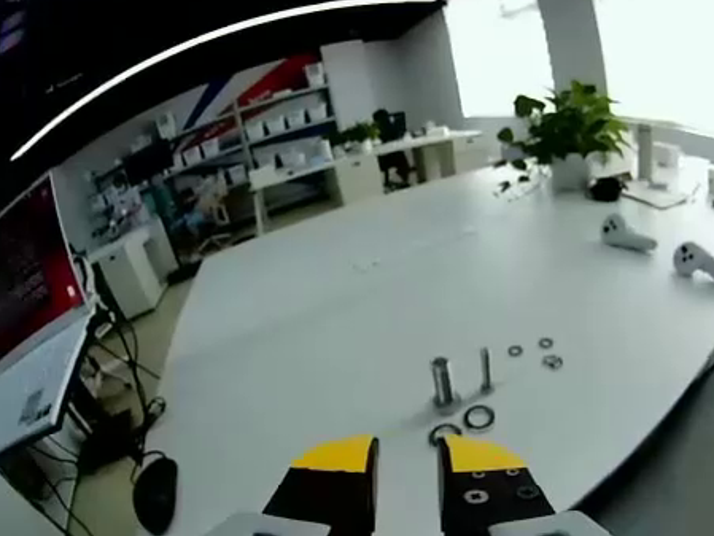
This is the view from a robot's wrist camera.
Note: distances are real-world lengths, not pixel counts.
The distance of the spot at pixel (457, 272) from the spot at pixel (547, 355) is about 273 mm.
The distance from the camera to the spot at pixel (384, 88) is 5439 mm.
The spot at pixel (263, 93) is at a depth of 5228 mm.
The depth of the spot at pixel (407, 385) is 388 mm.
